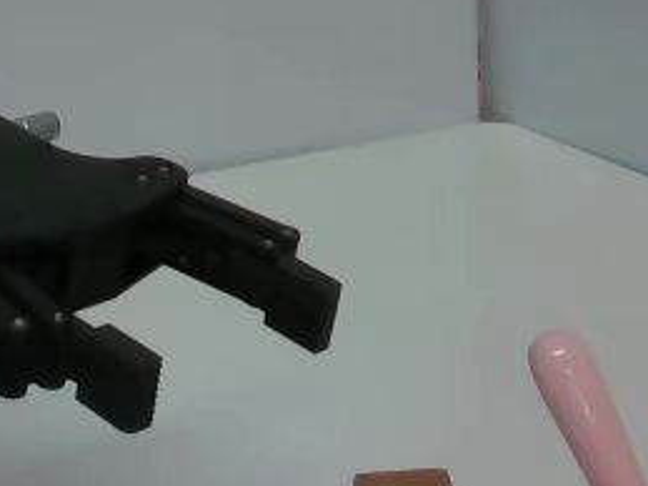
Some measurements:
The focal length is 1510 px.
1. What is the distance between the spot at (x=431, y=226) and the spot at (x=559, y=462), measured point to point, in centimeters?
24.3 centimetres
2. Figure out the depth difference between the spot at (x=416, y=96) and the closer spot at (x=431, y=226)
Measure in centimeters.
15.0 centimetres
3. Tell me the distance between the camera and the spot at (x=308, y=392). Measure in centimeters.
59.0 centimetres
4. What distance separates the spot at (x=531, y=71) from the camera, in centimeters?
88.3 centimetres
5. At what distance from the camera does the spot at (x=439, y=389) appear, in centimeters?
58.8 centimetres
6. Report the point-to-point distance between the spot at (x=416, y=96) and the spot at (x=308, y=392). Measure in centimeters.
35.6 centimetres
